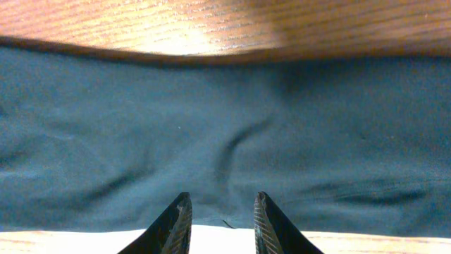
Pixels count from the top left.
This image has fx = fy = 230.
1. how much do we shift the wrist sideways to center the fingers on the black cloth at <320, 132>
6.3 centimeters to the right
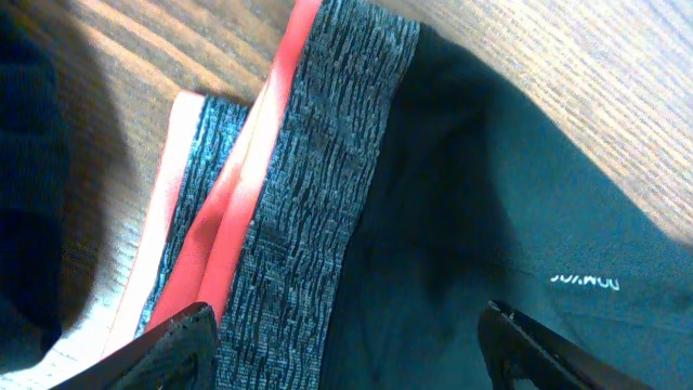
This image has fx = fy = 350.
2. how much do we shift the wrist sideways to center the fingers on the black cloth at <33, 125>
9.0 centimeters to the left
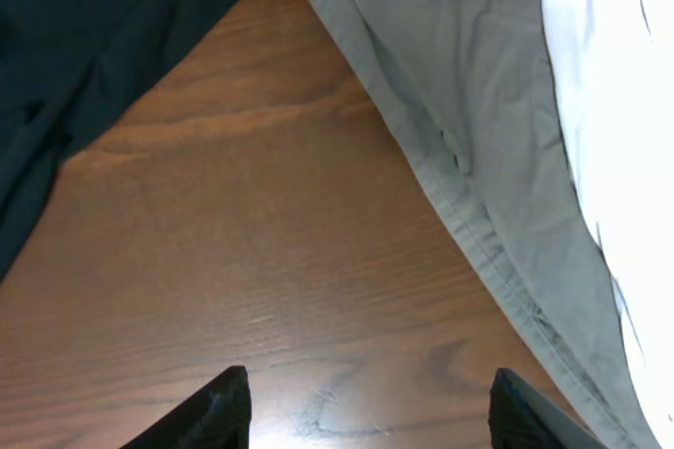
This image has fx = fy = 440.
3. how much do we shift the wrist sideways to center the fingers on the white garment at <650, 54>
20.0 centimeters to the right
